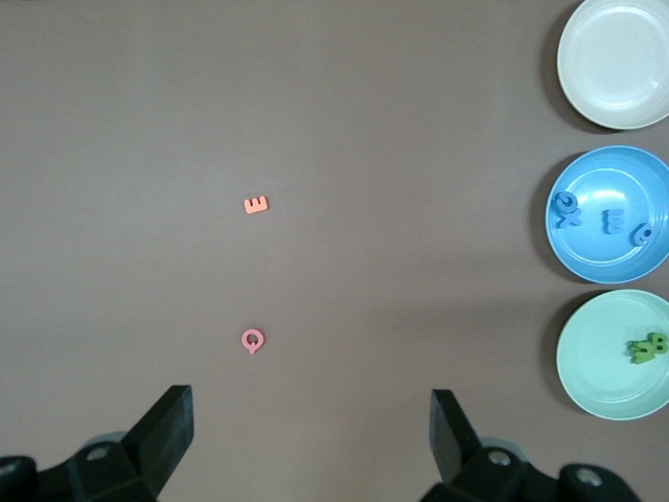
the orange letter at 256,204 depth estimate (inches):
24
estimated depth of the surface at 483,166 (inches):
24
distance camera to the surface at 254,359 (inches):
25
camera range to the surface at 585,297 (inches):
24
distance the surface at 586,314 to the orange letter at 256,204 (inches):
20
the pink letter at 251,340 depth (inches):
24
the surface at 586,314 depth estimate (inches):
24
